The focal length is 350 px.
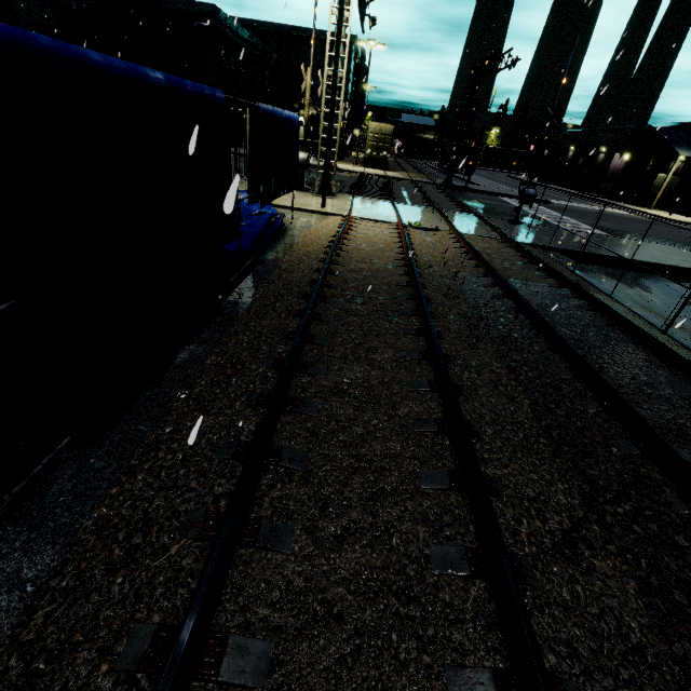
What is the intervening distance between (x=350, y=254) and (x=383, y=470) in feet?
23.0

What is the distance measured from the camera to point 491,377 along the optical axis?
5.18 m

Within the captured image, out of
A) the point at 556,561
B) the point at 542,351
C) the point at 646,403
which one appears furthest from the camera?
the point at 542,351

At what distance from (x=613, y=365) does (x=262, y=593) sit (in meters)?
6.40

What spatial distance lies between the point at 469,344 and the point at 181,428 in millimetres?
4143

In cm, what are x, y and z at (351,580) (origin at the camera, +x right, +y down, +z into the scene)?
(4, 172, 252)

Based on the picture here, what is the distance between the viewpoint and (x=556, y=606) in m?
2.54

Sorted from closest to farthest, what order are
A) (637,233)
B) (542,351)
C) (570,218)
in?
(542,351) < (637,233) < (570,218)

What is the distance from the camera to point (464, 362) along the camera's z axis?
5.34 metres

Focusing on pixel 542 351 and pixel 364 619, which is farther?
pixel 542 351

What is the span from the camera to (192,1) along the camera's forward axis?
96.3ft

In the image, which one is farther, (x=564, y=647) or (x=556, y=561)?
(x=556, y=561)

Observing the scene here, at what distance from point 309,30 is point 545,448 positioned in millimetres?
69441

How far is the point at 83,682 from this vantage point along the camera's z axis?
6.29 ft

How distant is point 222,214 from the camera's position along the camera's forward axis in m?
5.54

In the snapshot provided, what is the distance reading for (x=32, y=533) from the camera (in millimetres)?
2652

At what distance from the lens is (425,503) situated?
3.14 meters

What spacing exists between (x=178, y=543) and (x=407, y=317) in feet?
16.2

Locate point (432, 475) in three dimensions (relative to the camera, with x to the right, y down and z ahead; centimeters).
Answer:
(85, 128, 339)

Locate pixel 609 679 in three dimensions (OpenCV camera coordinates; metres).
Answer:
(1.71, 2.16, 2.24)

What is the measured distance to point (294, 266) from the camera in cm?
816

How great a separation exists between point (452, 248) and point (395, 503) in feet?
33.5

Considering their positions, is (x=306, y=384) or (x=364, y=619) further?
(x=306, y=384)
